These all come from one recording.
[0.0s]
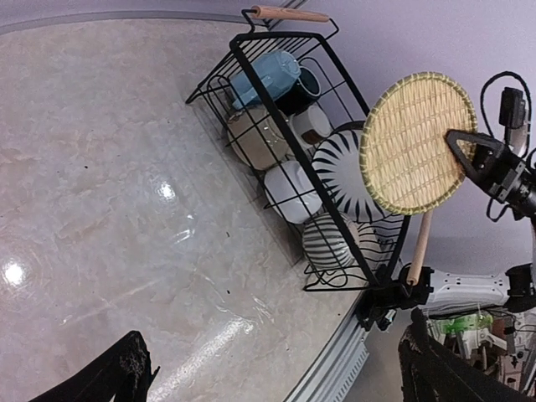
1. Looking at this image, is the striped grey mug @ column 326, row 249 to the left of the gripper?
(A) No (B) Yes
A
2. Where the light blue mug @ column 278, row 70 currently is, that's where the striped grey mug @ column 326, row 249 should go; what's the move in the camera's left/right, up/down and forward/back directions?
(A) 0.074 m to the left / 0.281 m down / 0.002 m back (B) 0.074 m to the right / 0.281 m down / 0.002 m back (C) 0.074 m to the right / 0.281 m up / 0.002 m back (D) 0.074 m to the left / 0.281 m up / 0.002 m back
D
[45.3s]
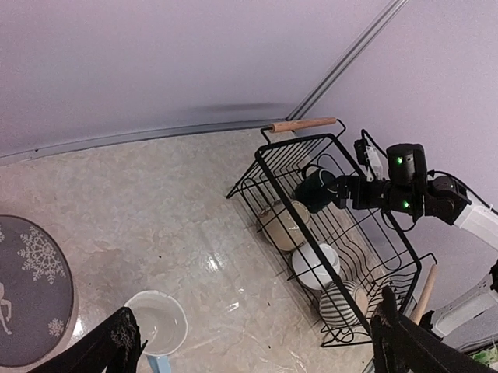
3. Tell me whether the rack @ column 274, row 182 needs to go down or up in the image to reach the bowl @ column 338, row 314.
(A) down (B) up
A
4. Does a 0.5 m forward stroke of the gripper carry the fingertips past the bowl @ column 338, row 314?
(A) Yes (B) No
A
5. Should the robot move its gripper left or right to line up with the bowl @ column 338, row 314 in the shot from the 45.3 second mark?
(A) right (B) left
A
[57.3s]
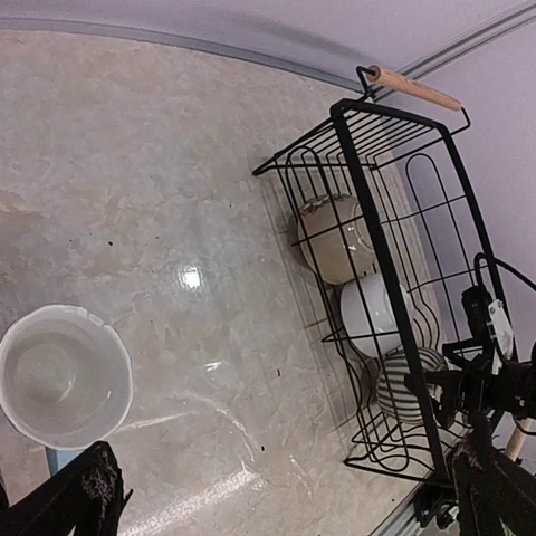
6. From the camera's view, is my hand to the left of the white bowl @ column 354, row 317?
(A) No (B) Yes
B
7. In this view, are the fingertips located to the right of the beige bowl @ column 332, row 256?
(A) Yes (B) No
B
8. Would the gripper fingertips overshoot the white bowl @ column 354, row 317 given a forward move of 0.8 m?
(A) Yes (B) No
A
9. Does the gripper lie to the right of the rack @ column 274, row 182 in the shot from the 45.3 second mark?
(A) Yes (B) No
B
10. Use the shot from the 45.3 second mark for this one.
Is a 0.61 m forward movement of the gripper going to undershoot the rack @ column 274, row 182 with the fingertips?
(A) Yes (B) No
B
